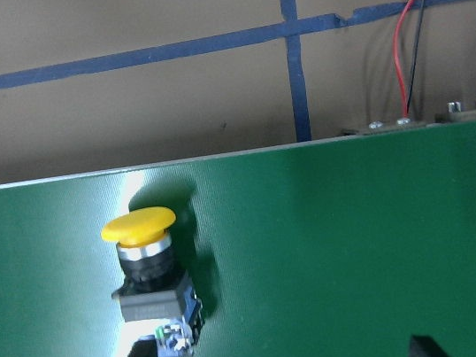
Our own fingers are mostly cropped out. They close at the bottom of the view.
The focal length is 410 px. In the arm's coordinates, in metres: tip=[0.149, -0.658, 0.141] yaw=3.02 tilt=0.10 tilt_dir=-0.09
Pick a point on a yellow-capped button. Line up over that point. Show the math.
Yellow-capped button: pixel (139, 228)
Where the gripper would land: (285, 283)
Error right in the picture ~ -0.073 m
Error up in the picture ~ 0.037 m
Picture right, in the arm's axes = (cos(yaw), sin(yaw)) = (cos(3.02), sin(3.02)) = (-0.993, 0.121)
Picture up, in the arm's axes = (-sin(yaw), cos(yaw)) = (-0.121, -0.993)
Move = error right * picture right + error up * picture up = -0.073 * (-0.993, 0.121) + 0.037 * (-0.121, -0.993) = (0.068, -0.046) m
Target = tip + move = (0.149, -0.658) + (0.068, -0.046) = (0.217, -0.704) m
Length of the move = sqrt(0.068**2 + (-0.046)**2) = 0.082 m
Already lined up (within 0.02 m)? 0.082 >= 0.02, so no
